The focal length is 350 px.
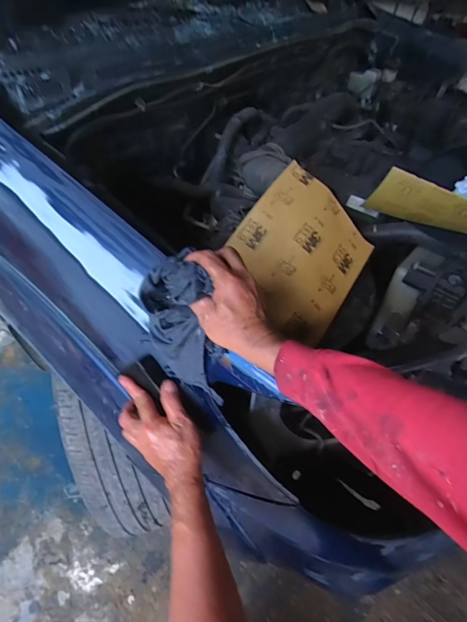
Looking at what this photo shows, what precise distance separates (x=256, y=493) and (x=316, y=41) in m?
1.372

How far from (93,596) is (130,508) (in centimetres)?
57.9

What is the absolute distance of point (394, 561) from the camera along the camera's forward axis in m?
0.538

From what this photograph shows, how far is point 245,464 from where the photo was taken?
52.1 cm

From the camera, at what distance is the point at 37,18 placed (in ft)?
2.621

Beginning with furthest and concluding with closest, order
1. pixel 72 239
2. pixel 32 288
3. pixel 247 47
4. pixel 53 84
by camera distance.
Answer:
pixel 247 47
pixel 53 84
pixel 32 288
pixel 72 239

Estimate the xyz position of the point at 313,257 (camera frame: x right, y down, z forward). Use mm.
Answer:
(138, -92, 610)

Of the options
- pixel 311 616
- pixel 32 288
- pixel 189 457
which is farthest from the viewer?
pixel 311 616

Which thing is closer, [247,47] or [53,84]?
[53,84]

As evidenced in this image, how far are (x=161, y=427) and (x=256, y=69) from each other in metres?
1.086

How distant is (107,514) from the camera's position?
874 mm

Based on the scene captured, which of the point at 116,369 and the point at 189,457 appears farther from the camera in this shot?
the point at 116,369

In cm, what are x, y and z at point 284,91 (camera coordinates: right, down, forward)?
(18.9, -81.8, 131.8)

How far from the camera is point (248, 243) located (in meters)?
0.618

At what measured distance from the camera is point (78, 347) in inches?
24.41

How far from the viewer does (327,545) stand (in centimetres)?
55.1

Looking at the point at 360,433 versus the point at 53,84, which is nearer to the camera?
the point at 360,433

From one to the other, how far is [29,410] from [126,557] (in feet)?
2.515

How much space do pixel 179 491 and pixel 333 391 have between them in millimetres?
246

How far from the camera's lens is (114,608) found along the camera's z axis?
116.2 centimetres

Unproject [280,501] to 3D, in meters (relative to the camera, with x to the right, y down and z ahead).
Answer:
(0.071, 0.286, 0.531)

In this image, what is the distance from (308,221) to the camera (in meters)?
0.623

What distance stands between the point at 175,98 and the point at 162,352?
2.484 ft
